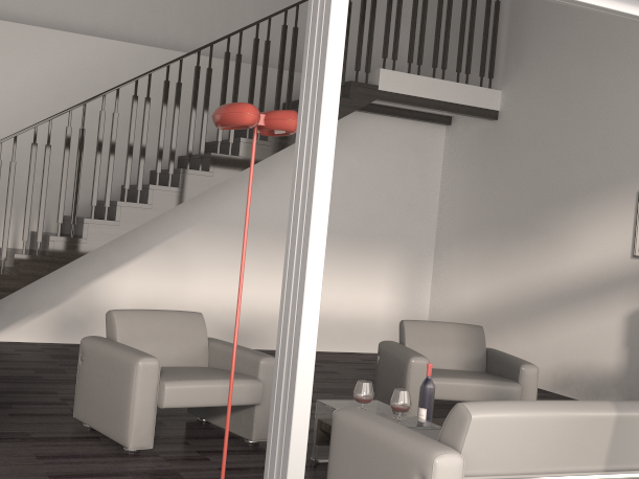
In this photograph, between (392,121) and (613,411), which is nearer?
(613,411)

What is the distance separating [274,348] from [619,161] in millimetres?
4051

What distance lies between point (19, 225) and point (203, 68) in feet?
7.96

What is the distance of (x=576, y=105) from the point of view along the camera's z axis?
29.0 ft

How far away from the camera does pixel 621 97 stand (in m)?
8.33

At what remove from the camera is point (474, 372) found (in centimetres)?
665

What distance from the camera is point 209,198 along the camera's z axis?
959 cm

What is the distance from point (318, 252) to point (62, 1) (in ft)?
26.5

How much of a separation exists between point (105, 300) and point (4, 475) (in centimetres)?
476

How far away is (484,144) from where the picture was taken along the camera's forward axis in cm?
1012

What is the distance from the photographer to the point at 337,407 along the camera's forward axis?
16.9 feet

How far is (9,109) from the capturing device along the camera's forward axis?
867 cm

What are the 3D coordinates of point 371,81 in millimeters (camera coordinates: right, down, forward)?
(531, -1611, 9395)

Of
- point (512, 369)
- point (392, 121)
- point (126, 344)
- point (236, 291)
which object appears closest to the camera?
point (126, 344)

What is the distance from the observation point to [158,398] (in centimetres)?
512

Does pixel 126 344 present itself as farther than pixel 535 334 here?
No

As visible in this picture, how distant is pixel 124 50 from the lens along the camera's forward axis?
359 inches

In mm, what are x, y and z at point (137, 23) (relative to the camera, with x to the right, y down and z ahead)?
(-2009, -2384, 10166)

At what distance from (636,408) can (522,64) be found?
633 cm

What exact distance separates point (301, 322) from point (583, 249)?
649 centimetres

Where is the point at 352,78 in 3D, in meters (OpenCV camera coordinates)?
(0.35, -1.70, 9.77)

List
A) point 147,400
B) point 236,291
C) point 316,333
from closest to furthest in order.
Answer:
point 316,333
point 147,400
point 236,291

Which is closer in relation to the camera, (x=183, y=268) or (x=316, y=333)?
(x=316, y=333)
